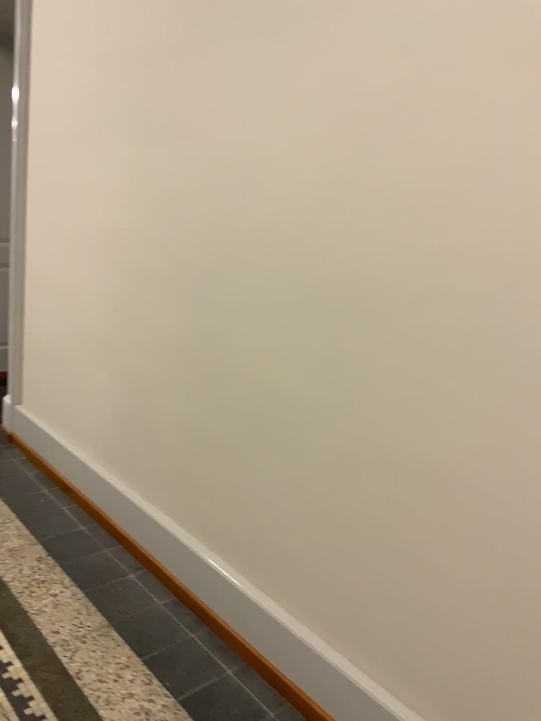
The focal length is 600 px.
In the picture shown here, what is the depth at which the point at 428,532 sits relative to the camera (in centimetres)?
145

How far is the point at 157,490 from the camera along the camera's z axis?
7.78ft

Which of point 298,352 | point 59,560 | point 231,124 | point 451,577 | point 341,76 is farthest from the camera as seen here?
point 59,560

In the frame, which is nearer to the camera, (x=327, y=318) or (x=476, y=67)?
(x=476, y=67)

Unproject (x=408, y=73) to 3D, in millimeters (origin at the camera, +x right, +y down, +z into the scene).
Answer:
(327, -657, 1404)

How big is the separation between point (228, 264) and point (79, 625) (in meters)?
1.28

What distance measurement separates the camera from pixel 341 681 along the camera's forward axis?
5.40ft

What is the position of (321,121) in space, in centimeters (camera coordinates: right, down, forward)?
(14, -63, 161)

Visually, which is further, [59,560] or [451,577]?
[59,560]

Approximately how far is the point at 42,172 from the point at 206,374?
1.62 meters

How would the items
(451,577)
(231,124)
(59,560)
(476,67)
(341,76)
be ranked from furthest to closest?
(59,560) > (231,124) > (341,76) > (451,577) > (476,67)

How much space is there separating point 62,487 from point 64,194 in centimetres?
139

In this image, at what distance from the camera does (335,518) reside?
1.68 m

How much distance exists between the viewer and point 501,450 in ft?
4.26

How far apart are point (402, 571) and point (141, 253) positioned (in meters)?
1.51

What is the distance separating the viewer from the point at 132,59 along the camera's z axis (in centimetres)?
229

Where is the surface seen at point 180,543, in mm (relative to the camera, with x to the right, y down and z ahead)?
(-329, 705, 2205)

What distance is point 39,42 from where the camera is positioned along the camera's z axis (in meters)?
2.93

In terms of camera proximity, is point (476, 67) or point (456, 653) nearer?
point (476, 67)

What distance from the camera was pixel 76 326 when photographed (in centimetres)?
283

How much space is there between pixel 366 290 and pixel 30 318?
7.59 ft

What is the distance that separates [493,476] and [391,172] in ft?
2.47

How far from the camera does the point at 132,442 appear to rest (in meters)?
2.49
